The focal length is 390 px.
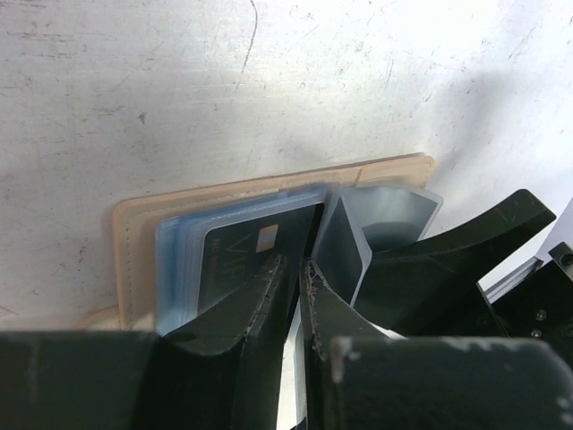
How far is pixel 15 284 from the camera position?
4.26 inches

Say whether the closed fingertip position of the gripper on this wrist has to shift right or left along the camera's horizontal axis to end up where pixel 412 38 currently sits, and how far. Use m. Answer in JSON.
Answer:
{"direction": "right", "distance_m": 0.048}

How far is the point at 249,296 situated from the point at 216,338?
1.07 inches

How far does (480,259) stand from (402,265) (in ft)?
0.13

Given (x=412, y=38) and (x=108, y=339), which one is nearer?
(x=108, y=339)

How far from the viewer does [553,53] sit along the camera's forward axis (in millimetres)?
240

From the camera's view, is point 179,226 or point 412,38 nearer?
point 179,226

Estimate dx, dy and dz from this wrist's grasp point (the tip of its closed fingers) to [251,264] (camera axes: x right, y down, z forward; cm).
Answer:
(-1.7, 0.2, 1.1)

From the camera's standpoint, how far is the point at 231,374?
52 mm

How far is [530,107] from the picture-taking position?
0.863 feet

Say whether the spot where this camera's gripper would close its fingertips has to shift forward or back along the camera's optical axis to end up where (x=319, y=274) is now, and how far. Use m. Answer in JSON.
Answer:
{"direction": "back", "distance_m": 0.030}

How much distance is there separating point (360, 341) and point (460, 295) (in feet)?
0.61

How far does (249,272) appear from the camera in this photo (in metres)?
0.16

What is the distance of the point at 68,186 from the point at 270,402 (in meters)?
0.08

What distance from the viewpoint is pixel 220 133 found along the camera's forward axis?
123 mm

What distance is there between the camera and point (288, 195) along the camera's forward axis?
0.15 m

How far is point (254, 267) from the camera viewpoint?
0.16 m

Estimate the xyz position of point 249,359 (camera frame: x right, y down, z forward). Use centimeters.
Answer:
(-0.6, 2.5, 6.6)

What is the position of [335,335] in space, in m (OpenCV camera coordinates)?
(0.010, 0.023, 0.075)

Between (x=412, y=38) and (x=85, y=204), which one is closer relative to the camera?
(x=85, y=204)

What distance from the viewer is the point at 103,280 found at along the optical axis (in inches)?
4.93

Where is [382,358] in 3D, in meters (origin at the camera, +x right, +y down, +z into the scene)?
(0.008, 0.012, 0.031)

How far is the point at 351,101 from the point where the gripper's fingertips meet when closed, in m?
0.07

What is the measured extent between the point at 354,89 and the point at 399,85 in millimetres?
28

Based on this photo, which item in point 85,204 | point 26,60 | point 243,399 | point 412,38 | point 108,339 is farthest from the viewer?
point 412,38

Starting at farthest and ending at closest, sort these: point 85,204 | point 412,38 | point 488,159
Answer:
1. point 488,159
2. point 412,38
3. point 85,204

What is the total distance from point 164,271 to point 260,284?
44mm
